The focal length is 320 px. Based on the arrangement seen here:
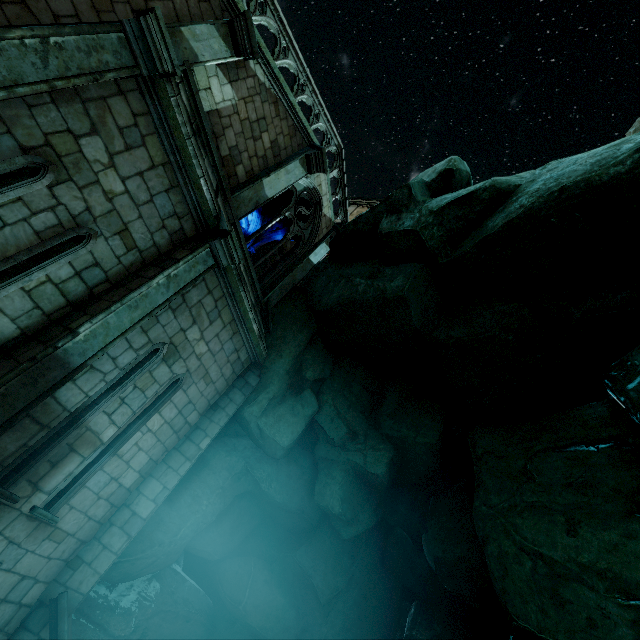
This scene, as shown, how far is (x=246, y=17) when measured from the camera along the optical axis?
6.53 meters

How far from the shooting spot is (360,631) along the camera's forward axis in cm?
1060

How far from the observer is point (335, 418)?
9.24 meters

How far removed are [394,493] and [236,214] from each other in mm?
10462

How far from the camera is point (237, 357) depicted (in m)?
8.52

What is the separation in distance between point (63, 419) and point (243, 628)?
34.3 ft

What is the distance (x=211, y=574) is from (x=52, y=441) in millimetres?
9873

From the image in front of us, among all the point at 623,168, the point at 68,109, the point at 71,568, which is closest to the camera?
the point at 68,109

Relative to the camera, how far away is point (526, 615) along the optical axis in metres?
5.70

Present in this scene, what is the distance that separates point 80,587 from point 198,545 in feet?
11.5

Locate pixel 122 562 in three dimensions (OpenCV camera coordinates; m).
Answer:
(-4.47, 5.49, 7.24)

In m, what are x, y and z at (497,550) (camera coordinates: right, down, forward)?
(3.61, 4.69, 6.52)

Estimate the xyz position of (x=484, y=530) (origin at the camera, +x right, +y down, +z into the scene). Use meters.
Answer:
(3.58, 4.58, 6.96)

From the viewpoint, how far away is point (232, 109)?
306 inches

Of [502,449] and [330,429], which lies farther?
[330,429]

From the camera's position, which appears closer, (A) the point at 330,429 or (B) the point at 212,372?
(B) the point at 212,372

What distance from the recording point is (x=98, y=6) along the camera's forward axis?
5.10m

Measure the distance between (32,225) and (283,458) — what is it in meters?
7.91

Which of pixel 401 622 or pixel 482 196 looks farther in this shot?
pixel 401 622

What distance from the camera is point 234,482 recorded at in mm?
8812

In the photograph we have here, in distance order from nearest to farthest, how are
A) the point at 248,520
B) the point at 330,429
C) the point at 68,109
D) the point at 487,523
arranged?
the point at 68,109, the point at 487,523, the point at 330,429, the point at 248,520

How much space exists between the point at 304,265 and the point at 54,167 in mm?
7856

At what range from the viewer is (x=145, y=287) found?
5.19 m
